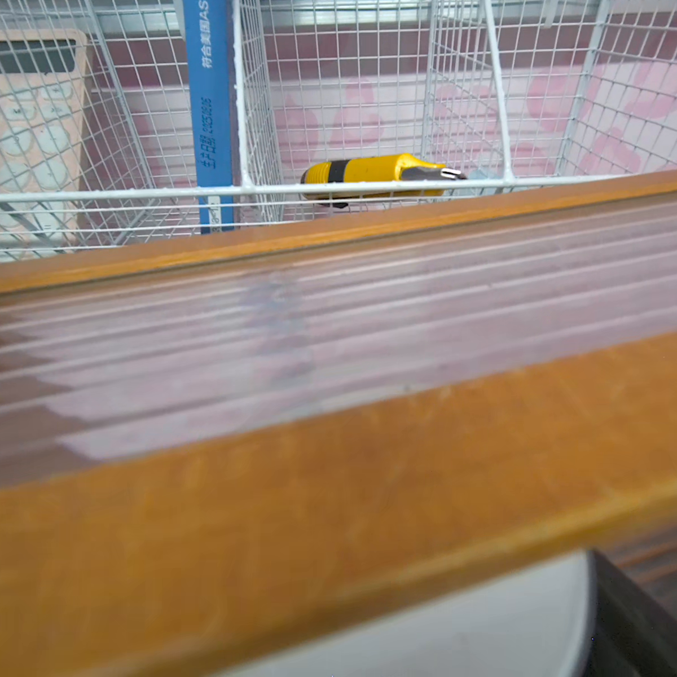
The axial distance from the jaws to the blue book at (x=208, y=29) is 12.0 cm.
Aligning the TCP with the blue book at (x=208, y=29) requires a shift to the left.
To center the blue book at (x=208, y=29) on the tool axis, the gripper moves 6.2 cm left and 12.2 cm up.
